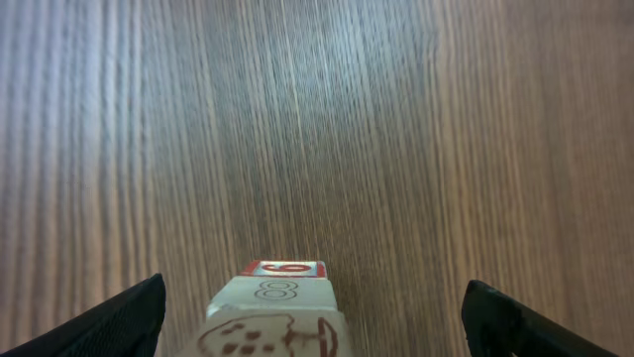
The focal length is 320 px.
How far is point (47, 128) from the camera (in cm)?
13.5
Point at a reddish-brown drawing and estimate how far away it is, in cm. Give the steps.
Pixel: (254, 335)
Opposite edges: (201, 335), (336, 335)
Apparent span = 336 - 201 = 135 px
Actual span ≈ 2.5 cm
Distance from the camera = focal length · actual span / apparent span = 320 · 2.5 / 135 = 5.9 cm
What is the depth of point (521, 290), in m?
0.135
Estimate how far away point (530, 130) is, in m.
0.139
